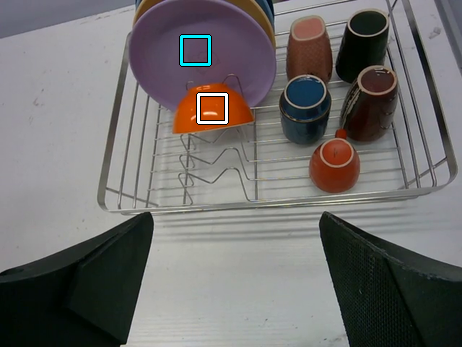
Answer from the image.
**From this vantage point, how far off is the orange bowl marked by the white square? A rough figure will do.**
Looking through the camera, the orange bowl marked by the white square is about 353 millimetres away.

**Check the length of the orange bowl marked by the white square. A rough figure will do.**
A ruler laid along the orange bowl marked by the white square would read about 93 millimetres.

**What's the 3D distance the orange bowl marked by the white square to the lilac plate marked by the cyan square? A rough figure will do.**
The actual distance between the orange bowl marked by the white square and the lilac plate marked by the cyan square is close to 91 millimetres.

